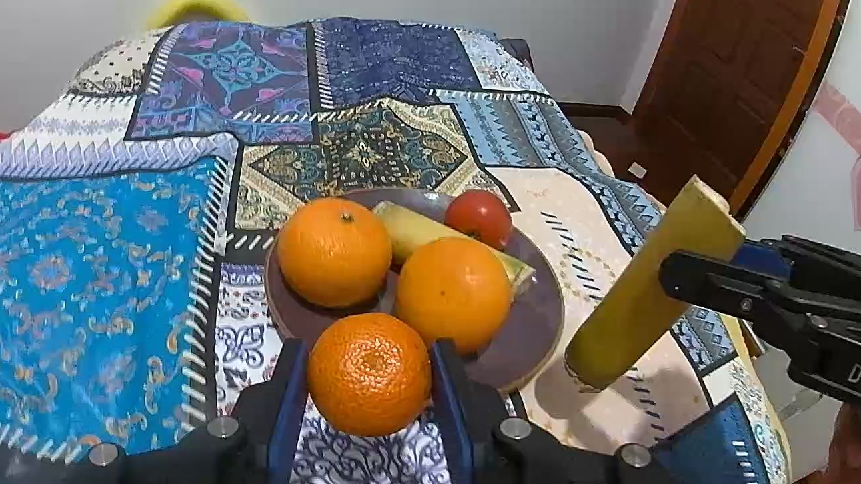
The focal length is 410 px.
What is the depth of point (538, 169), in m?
0.409
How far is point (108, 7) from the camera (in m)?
0.868
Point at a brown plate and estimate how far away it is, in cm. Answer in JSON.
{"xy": [520, 350], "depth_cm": 22.4}
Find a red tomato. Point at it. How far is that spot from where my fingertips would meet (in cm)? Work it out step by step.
Where the fingertips would meet: pixel (371, 352), depth ≈ 13.1 cm
Red tomato: pixel (479, 215), depth ≈ 27.3 cm
Forward = object depth - fingertip depth = 27.3 - 13.1 = 14.2 cm
Right of the fingertips ≈ 7.3 cm
Down from the fingertips ≈ -5.6 cm
Straight-line distance = √(forward² + right² + down²) = √(14.2² + 7.3² + (-5.6)²) = 16.9 cm
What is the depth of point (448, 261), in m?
0.211
